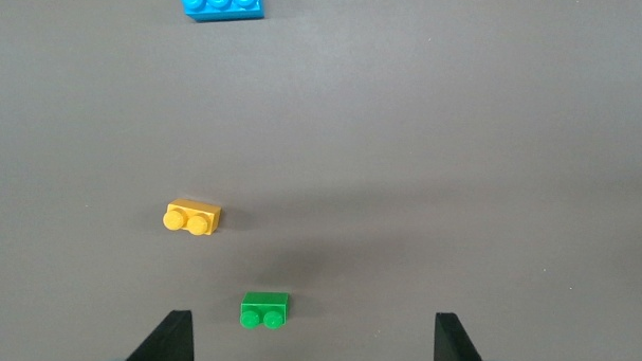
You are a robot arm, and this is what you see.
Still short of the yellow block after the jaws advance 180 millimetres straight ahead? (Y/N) Y
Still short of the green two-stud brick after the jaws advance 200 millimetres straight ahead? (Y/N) Y
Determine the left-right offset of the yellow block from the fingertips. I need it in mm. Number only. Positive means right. -181
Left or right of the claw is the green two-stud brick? left
